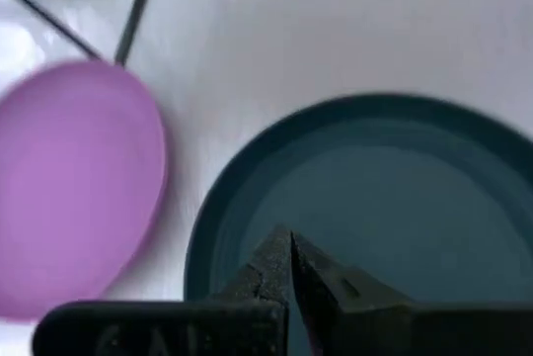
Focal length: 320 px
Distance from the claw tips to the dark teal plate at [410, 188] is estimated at 10 centimeters.
